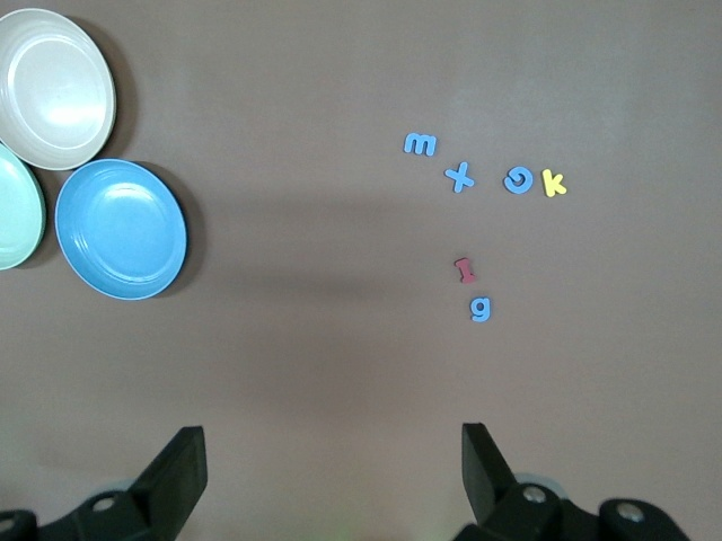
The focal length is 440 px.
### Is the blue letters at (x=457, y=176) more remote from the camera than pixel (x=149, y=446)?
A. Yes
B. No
B

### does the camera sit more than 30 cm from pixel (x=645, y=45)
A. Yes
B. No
A

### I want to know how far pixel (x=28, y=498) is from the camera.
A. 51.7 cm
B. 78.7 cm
B

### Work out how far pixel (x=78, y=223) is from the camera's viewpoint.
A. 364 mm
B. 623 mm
B

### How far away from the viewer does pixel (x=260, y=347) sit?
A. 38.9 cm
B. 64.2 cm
B

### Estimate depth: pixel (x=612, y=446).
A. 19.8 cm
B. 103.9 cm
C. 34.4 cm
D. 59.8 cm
D

